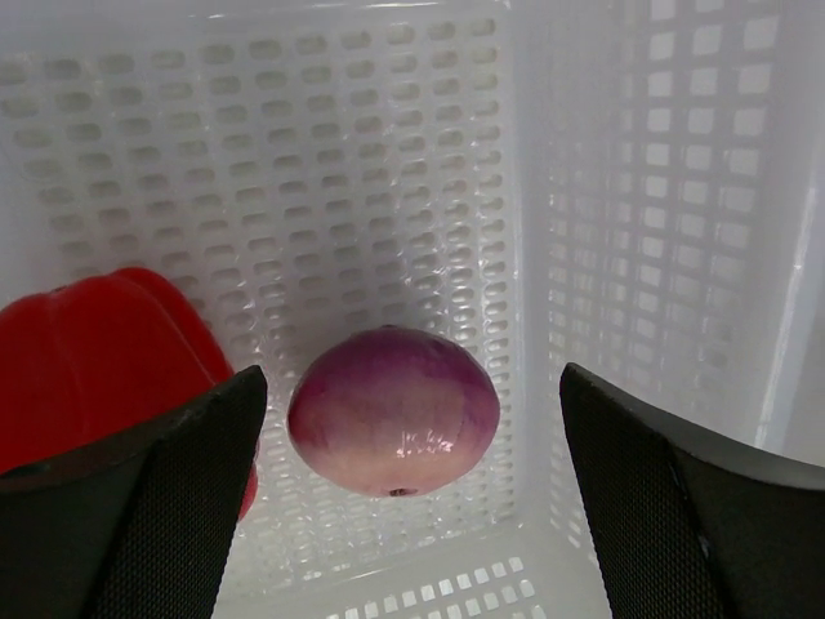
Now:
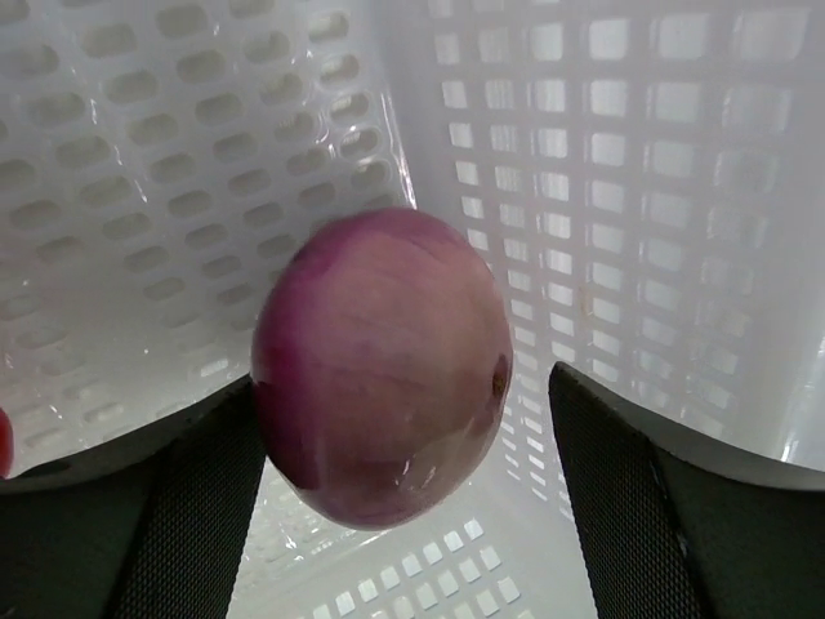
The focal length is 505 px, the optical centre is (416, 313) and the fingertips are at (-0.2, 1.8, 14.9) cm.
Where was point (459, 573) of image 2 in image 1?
[482, 601]
